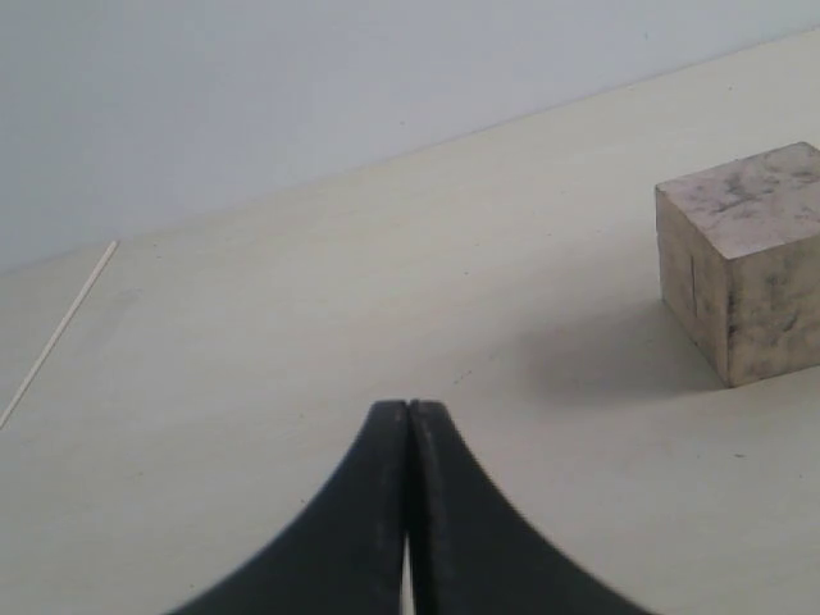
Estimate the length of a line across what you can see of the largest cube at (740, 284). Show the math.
Real size ≈ 10.9 cm
Endpoints: (737, 161), (744, 384)
Size in pixels = √((744 − 737)² + (384 − 161)²) = 223 px
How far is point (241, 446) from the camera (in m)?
0.390
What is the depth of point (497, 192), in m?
0.541
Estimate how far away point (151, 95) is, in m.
0.628
